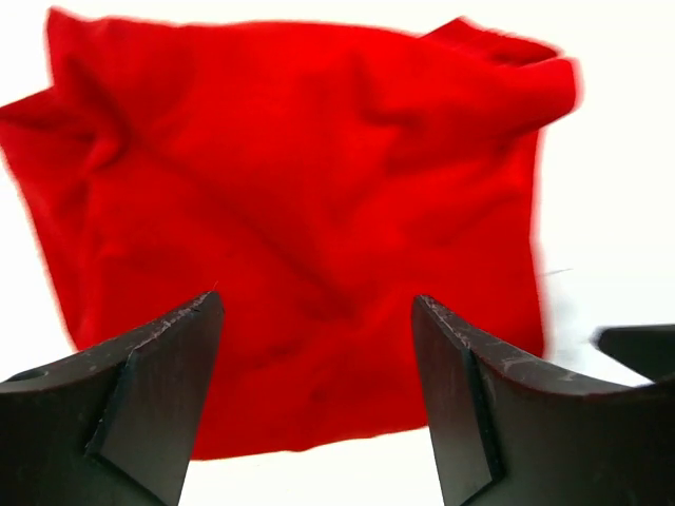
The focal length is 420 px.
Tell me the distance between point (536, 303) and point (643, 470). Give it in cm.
18.9

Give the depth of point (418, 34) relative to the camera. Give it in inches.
8.0

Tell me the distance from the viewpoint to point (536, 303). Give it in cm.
21.7

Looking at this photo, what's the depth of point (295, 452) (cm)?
23.7

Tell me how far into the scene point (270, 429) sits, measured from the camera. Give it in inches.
8.7

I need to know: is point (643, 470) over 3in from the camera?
Nope.

